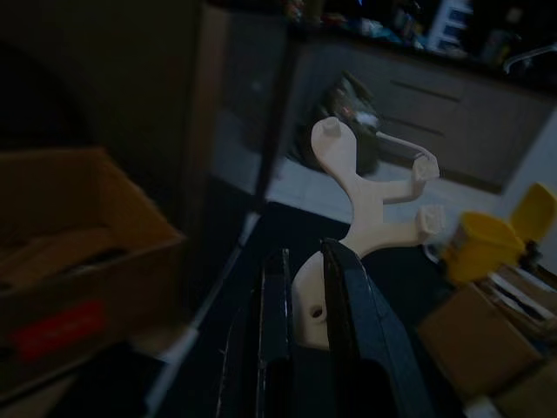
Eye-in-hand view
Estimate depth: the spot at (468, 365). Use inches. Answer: 35.9
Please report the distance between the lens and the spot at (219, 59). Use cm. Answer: 64.2
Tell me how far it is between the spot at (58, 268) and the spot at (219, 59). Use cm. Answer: 47.5
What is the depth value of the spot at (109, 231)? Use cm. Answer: 73.5
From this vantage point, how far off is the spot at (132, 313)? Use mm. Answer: 525
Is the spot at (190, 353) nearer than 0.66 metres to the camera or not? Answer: Nope.
